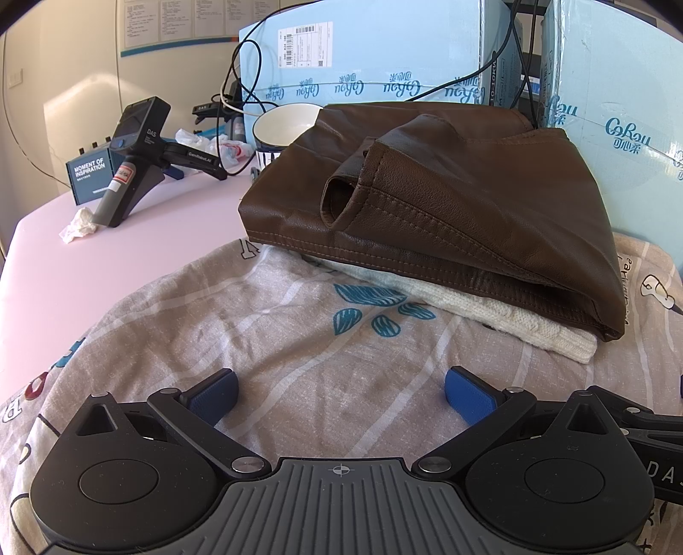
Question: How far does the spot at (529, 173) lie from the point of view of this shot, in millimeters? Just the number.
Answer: 194

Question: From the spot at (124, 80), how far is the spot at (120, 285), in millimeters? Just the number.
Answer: 1751

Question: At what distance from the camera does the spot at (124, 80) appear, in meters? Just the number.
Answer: 1.113

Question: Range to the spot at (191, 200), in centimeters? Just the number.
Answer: 38.0

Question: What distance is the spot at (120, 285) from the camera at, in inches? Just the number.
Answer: 8.8

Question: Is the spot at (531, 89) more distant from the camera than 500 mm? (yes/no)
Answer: no

